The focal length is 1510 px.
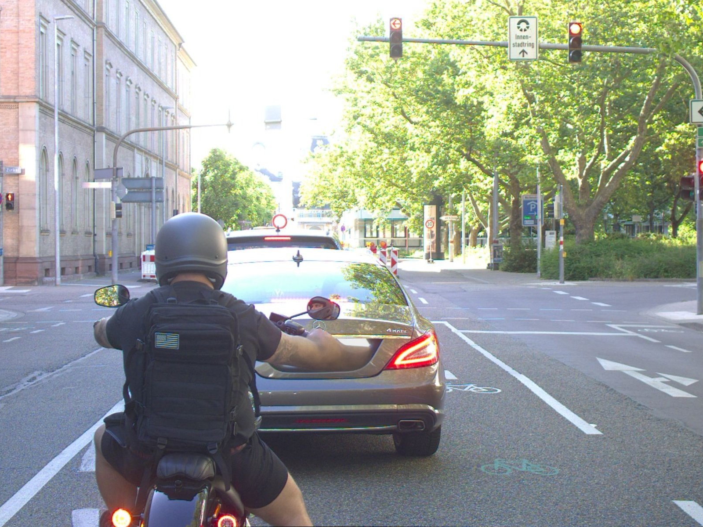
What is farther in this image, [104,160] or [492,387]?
[104,160]

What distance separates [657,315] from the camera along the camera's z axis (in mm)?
31108

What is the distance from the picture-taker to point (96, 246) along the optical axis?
57.5 m

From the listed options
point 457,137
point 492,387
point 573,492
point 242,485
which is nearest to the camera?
point 242,485

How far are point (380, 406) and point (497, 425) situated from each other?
3239mm

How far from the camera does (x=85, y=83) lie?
2164 inches

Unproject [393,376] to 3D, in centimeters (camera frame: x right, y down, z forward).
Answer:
(26, 70, 940)

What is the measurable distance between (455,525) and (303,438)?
155cm

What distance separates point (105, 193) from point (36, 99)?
1206cm

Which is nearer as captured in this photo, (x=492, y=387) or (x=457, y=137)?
(x=492, y=387)

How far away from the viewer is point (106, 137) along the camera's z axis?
60.2 m

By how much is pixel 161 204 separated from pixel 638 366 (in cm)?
6044

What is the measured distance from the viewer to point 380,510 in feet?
27.9

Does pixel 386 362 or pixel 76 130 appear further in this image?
pixel 76 130

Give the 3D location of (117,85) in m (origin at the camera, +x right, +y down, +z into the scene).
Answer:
(-9.46, -7.15, 60.64)

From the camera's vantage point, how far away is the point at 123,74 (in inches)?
2491

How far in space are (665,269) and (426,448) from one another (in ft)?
145

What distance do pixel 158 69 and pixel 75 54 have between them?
21.1 metres

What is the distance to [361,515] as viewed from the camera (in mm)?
8311

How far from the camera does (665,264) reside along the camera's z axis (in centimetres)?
5280

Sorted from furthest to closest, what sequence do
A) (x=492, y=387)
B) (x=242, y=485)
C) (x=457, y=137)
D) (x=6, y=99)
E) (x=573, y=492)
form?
1. (x=457, y=137)
2. (x=6, y=99)
3. (x=492, y=387)
4. (x=573, y=492)
5. (x=242, y=485)

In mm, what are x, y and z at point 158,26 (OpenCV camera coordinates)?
(-9759, -11905, 75971)

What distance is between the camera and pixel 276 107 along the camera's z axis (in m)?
51.8
